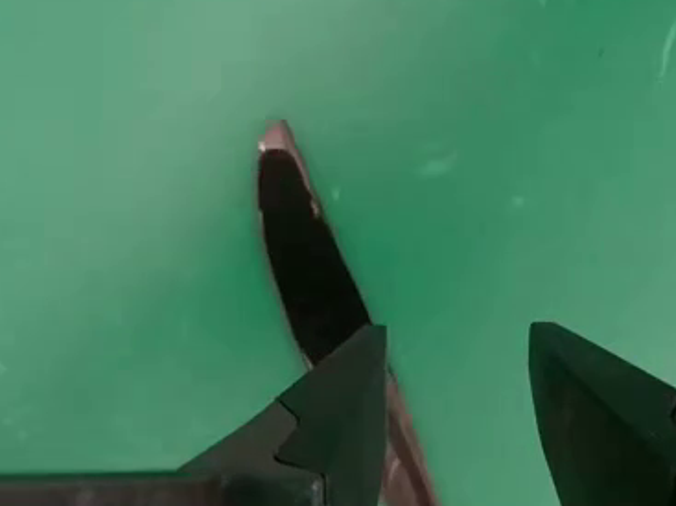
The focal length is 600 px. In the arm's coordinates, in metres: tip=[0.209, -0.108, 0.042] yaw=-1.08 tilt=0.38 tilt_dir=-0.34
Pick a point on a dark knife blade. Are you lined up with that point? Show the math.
Dark knife blade: at (326, 310)
Where the gripper would land: (385, 304)
Error right in the picture: about -0.016 m
Error up in the picture: about 0.000 m
Picture right, in the arm's axes = (cos(yaw), sin(yaw)) = (cos(-1.08), sin(-1.08)) = (0.471, -0.882)
Picture up, in the arm's axes = (-sin(yaw), cos(yaw)) = (0.882, 0.471)
Move = error right * picture right + error up * picture up = -0.016 * (0.471, -0.882) + 0.000 * (0.882, 0.471) = (-0.008, 0.014) m
New position = tip + move = (0.209, -0.108) + (-0.008, 0.014) = (0.201, -0.094) m
Length of the move = sqrt((-0.008)^2 + 0.014^2) = 0.016 m
Lined up (within 0.02 m)? 0.016 < 0.02, so yes
